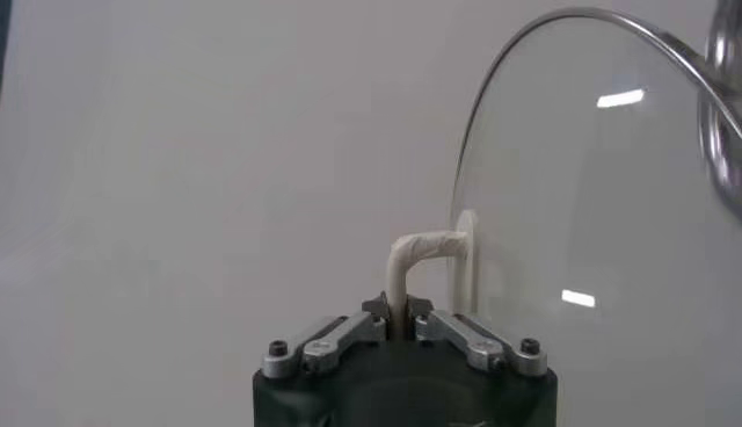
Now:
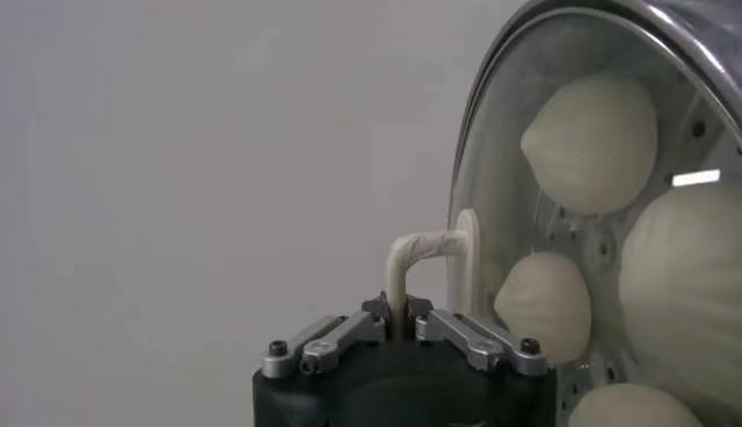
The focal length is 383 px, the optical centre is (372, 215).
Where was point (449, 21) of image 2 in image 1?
out of view
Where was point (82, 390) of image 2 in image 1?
[311, 185]
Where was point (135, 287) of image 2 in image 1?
[360, 105]
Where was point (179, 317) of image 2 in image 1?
[393, 135]
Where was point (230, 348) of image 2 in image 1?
[433, 168]
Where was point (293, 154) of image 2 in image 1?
out of view
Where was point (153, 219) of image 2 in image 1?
[382, 48]
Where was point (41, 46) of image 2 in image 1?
out of view
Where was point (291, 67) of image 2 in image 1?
out of view
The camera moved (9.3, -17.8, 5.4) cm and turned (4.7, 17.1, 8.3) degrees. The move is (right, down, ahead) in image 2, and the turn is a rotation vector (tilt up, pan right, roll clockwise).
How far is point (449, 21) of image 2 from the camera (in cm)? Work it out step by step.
Same point in image 1: out of view, so can't triangulate
Estimated depth ≈ 50.4 cm
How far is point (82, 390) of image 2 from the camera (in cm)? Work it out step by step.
Same point in image 1: (311, 185)
Lens distortion: small
Without the rotation = (311, 185) rotated by (-4.7, -17.1, -8.3) degrees = (183, 234)
Shift in y = 234 - 390 = -156 px
Pixels from centre = 234 - 215 = 19 px
Depth = (focal length · move down - pixels from centre · move ahead) / shift = (383 · (-17.8) - 19 · 5.4) / (-156) = (-6817.4 - 102.6) / (-156) = -6920 / (-156) = 44.4 cm
